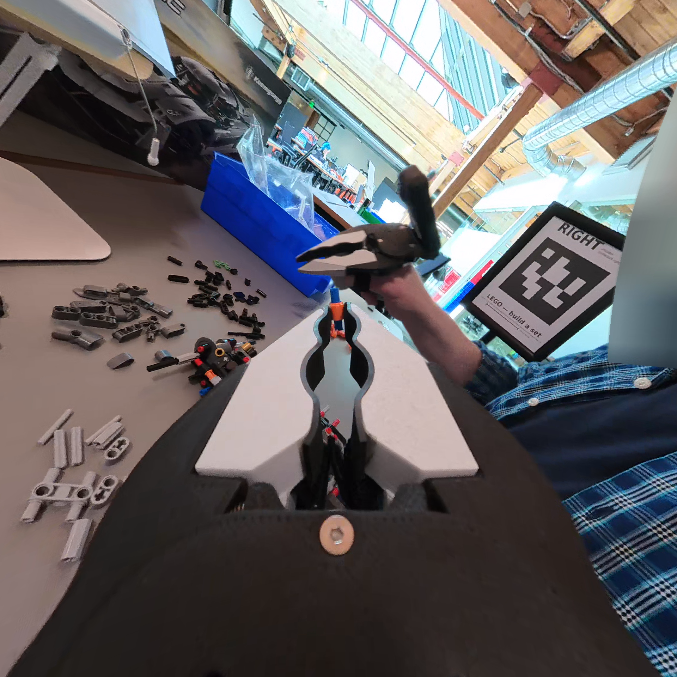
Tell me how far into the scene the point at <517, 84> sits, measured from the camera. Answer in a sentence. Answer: I'd estimate 352 cm.
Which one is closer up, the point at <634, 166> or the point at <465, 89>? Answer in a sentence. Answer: The closer one is the point at <634, 166>.
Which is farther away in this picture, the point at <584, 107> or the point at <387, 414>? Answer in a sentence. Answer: The farther one is the point at <584, 107>.
